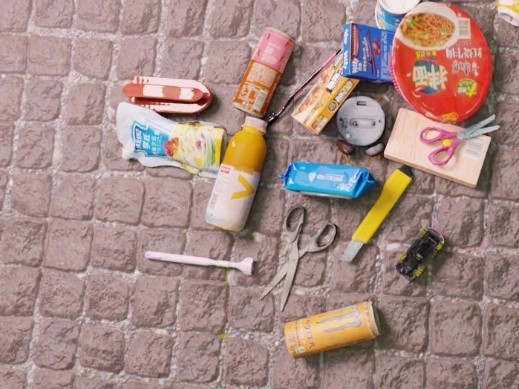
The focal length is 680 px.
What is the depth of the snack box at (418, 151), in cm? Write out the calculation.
Edge pixels: (391, 132), (483, 163)
Real size across the line of sight ≈ 16.0 cm
Size in pixels = √((483 − 391)² + (163 − 132)²) = 97 px
Depth = focal length × real size / size in pixels = 680 × 16.0 / 97 = 112.2 cm
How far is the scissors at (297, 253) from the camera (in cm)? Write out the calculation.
Edge pixels: (329, 222), (281, 311)
Real size across the line of sight ≈ 16.9 cm
Size in pixels = √((329 − 281)² + (311 − 222)²) = 101 px
Depth = focal length × real size / size in pixels = 680 × 16.9 / 101 = 113.8 cm
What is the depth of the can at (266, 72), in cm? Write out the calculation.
Edge pixels: (281, 31), (246, 112)
Real size across the line of sight ≈ 15.0 cm
Size in pixels = √((281 − 246)² + (112 − 31)²) = 88 px
Depth = focal length × real size / size in pixels = 680 × 15.0 / 88 = 115.9 cm
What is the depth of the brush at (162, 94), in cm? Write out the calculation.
Edge pixels: (122, 91), (212, 98)
Real size across the line of sight ≈ 15.3 cm
Size in pixels = √((212 − 122)² + (98 − 91)²) = 90 px
Depth = focal length × real size / size in pixels = 680 × 15.3 / 90 = 115.6 cm
